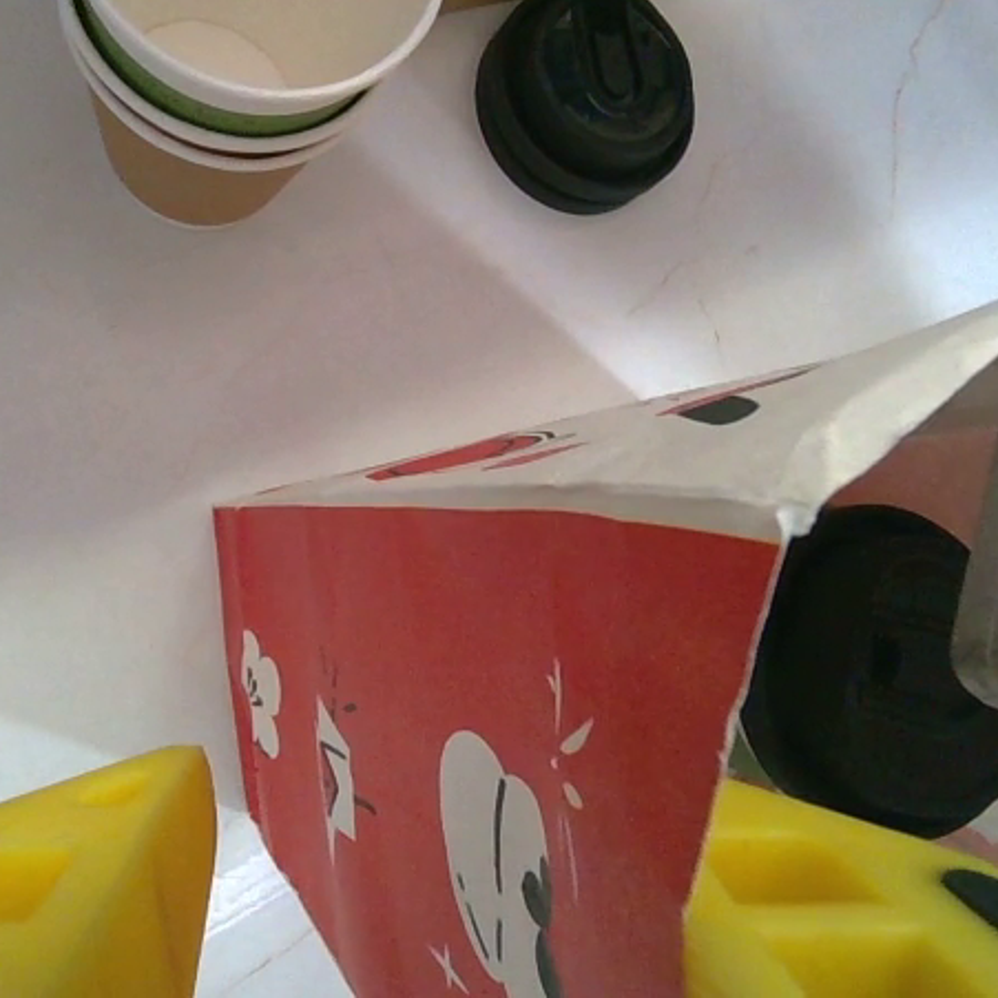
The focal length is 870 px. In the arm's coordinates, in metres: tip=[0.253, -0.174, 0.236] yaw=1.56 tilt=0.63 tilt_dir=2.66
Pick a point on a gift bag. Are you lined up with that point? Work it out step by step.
Gift bag: at (490, 638)
Going straight down, the gripper lands at: (188, 631)
Offset right in the picture ≈ 0.006 m
Offset up in the picture ≈ 0.017 m
Picture right, in the arm's axes = (cos(yaw), sin(yaw)) = (cos(1.56), sin(1.56)) = (0.011, 1.000)
Picture up, in the arm's axes = (-sin(yaw), cos(yaw)) = (-1.000, 0.011)
Move = offset right * picture right + offset up * picture up = 0.006 * (0.011, 1.000) + 0.017 * (-1.000, 0.011) = (-0.017, 0.006) m
Target = tip + move = (0.253, -0.174) + (-0.017, 0.006) = (0.236, -0.168) m
Distance to move = sqrt((-0.017)^2 + 0.006^2) = 0.018 m
Lined up (within 0.02 m)? 0.018 < 0.02, so yes
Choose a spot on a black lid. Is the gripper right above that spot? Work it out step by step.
Black lid: at (583, 74)
Going straight down, the gripper lands at: (188, 631)
Offset right in the picture ≈ 0.140 m
Offset up in the picture ≈ 0.205 m
Picture right, in the arm's axes = (cos(yaw), sin(yaw)) = (cos(1.56), sin(1.56)) = (0.011, 1.000)
Picture up, in the arm's axes = (-sin(yaw), cos(yaw)) = (-1.000, 0.011)
Move = offset right * picture right + offset up * picture up = 0.140 * (0.011, 1.000) + 0.205 * (-1.000, 0.011) = (-0.203, 0.142) m
Target = tip + move = (0.253, -0.174) + (-0.203, 0.142) = (0.050, -0.032) m
Distance to move = sqrt((-0.203)^2 + 0.142^2) = 0.248 m
Lined up (within 0.02 m)? 0.248 >= 0.02, so no
